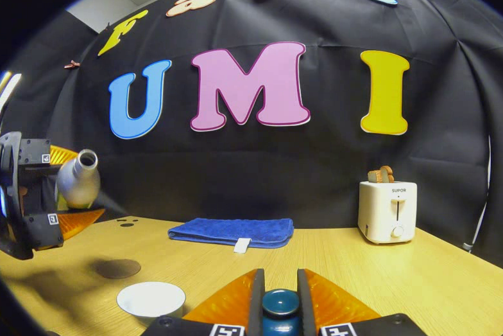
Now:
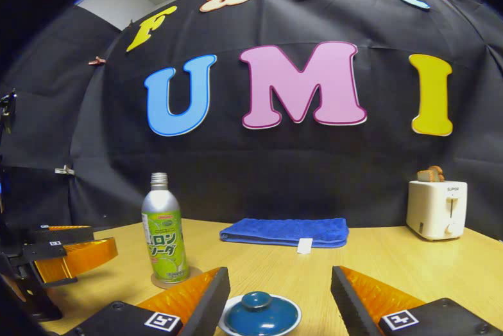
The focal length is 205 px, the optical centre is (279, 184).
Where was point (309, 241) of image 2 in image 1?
[247, 241]
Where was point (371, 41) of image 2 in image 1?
[323, 39]
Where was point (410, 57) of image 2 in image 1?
[362, 54]
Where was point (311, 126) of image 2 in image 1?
[256, 127]
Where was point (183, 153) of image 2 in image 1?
[139, 154]
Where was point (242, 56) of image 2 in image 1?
[194, 60]
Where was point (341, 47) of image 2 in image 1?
[288, 48]
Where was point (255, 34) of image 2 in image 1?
[209, 38]
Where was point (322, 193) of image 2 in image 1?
[267, 194]
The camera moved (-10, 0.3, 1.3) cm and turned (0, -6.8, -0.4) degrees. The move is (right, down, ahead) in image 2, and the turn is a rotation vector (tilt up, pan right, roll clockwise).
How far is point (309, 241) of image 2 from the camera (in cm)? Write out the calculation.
In image 1: (247, 241)
Lens distortion: too large to triangulate
Depth ≈ 50.5 cm
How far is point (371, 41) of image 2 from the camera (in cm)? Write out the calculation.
In image 1: (323, 39)
Lens distortion: too large to triangulate
Depth ≈ 47.3 cm
